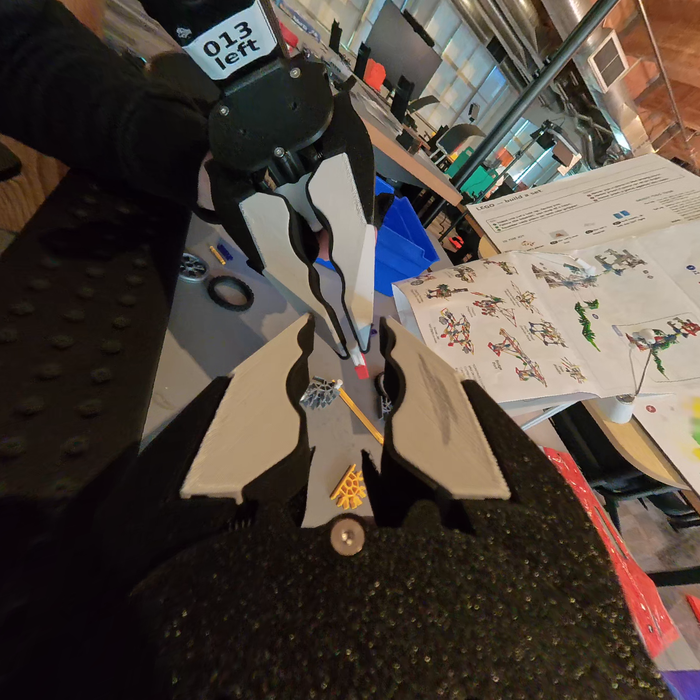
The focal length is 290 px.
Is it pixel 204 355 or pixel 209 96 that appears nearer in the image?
pixel 204 355

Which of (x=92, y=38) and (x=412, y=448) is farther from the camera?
(x=92, y=38)

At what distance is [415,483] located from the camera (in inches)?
2.72

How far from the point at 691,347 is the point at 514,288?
161 millimetres

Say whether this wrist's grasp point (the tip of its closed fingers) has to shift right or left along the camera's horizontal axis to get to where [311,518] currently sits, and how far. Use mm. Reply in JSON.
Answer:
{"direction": "left", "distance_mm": 29}

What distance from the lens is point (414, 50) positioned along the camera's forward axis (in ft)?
14.563

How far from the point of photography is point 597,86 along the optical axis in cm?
418.1

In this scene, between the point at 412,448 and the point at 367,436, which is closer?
the point at 412,448

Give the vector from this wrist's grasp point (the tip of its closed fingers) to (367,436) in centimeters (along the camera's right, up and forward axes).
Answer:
(1.7, -10.3, 14.6)

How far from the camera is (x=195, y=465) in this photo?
0.220ft

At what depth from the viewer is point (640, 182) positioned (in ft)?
1.308

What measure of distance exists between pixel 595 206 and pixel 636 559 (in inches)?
107.15

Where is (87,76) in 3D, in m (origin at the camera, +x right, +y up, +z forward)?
(-0.184, 0.192, 0.206)

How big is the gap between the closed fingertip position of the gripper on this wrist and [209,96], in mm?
388

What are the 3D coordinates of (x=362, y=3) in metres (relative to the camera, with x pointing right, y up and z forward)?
(0.206, 5.522, 4.680)

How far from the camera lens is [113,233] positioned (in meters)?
0.243

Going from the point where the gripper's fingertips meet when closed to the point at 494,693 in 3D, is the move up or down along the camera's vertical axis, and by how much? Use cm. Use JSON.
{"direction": "down", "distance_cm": 5.8}

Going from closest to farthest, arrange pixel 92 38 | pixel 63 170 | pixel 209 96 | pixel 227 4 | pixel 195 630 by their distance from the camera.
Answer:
1. pixel 195 630
2. pixel 227 4
3. pixel 92 38
4. pixel 209 96
5. pixel 63 170

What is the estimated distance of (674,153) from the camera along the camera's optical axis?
4.746 m

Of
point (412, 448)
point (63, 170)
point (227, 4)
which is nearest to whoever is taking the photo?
point (412, 448)

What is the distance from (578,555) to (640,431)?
11.12 inches

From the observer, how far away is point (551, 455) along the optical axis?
0.494m

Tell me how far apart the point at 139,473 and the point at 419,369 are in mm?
81

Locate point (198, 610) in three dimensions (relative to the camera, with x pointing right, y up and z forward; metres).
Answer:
(-0.022, -0.038, 0.043)

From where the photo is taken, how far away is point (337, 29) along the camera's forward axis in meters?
3.948

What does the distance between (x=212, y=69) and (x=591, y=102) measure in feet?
24.480

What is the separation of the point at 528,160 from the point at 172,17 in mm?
6357
